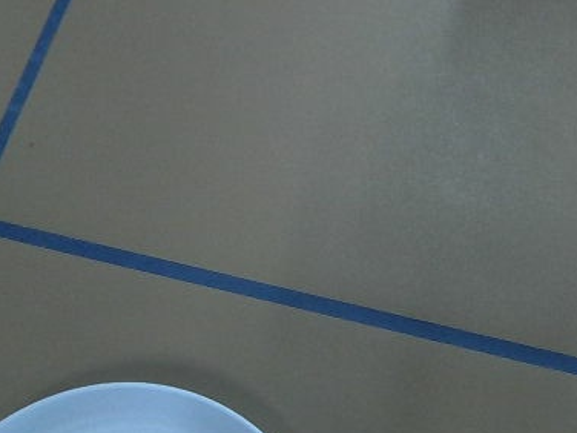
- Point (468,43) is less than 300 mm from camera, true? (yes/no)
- no
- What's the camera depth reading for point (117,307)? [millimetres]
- 427 mm
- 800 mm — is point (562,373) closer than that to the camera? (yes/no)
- yes
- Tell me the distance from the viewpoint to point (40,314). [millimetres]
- 431 mm
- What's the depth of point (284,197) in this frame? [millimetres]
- 438 mm
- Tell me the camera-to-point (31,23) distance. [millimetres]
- 500 mm
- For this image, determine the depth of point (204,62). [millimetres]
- 476 mm
